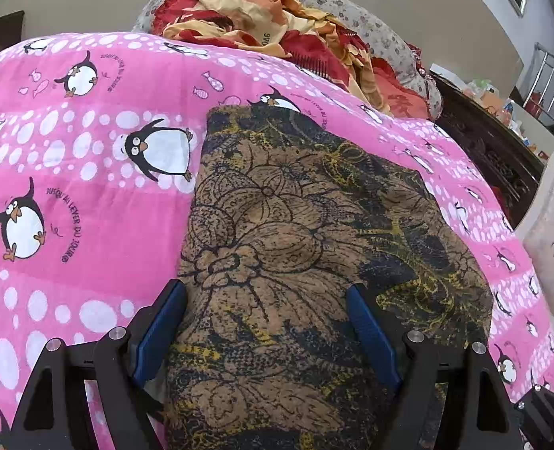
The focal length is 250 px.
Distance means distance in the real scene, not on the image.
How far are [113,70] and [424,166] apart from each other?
356 mm

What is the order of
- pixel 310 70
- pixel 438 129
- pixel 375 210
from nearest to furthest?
pixel 375 210 → pixel 438 129 → pixel 310 70

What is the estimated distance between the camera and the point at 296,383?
0.075 metres

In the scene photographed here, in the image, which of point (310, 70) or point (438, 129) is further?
point (310, 70)

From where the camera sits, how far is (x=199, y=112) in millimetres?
173

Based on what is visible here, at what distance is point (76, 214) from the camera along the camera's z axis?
0.355 feet

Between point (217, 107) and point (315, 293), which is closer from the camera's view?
point (315, 293)

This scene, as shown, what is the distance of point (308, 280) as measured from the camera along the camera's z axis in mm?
110

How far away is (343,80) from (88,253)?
2.489 feet

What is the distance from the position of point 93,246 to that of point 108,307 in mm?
37

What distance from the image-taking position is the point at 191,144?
0.166 meters

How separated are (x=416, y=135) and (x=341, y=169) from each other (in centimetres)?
41.2

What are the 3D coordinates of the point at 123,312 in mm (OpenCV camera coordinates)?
(-72, 42, 93)

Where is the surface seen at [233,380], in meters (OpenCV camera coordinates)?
(-0.014, 0.053, 0.070)

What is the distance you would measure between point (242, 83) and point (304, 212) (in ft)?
0.485

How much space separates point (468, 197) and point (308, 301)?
371mm

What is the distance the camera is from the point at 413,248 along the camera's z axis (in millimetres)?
146

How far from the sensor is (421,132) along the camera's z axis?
461mm

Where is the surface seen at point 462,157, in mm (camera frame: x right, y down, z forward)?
(446, -161, 444)

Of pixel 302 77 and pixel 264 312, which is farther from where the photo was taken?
pixel 302 77

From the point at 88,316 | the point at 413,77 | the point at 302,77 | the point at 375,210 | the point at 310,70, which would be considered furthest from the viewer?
the point at 413,77

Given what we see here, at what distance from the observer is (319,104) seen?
0.227 meters

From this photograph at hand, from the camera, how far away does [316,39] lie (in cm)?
55.3
